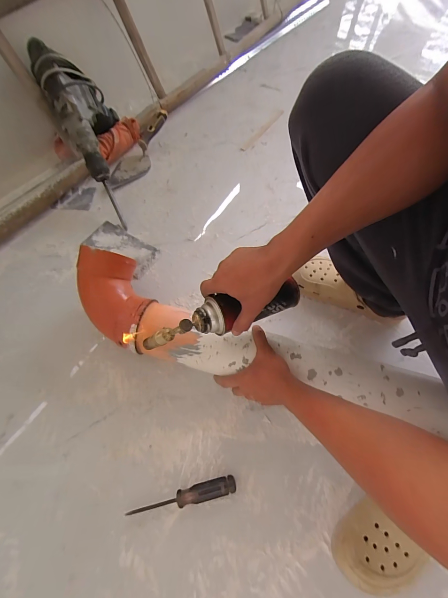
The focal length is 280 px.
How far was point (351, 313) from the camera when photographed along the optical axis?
0.657 metres

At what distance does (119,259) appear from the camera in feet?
1.890

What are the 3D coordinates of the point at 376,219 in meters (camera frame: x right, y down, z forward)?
(0.186, -0.097, 0.339)

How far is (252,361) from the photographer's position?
0.503m

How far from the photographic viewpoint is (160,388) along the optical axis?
59.5cm

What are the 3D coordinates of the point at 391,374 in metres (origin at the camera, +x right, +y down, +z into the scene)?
(0.298, 0.134, 0.493)

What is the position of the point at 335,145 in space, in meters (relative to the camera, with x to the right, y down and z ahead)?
(0.153, -0.211, 0.383)

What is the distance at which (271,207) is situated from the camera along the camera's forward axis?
0.824 meters

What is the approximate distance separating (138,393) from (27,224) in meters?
0.573

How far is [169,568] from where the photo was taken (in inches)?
17.94

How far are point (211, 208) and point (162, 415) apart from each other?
57.1 centimetres

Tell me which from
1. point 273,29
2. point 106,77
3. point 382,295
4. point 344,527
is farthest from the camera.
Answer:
point 273,29

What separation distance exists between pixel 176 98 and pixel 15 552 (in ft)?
4.157

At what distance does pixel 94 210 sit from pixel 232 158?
45.6 centimetres

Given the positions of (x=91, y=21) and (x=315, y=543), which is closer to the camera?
(x=315, y=543)

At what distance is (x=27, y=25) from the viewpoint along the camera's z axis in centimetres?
76.6

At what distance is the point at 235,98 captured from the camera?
1.081 metres

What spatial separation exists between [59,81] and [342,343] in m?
0.962

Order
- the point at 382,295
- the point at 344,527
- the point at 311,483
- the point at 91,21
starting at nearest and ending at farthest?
the point at 344,527 → the point at 311,483 → the point at 382,295 → the point at 91,21

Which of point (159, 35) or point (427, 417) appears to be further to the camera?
point (159, 35)

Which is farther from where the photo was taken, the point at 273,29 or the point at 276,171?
the point at 273,29

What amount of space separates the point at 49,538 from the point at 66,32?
1.234 meters

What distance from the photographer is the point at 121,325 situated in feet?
1.810
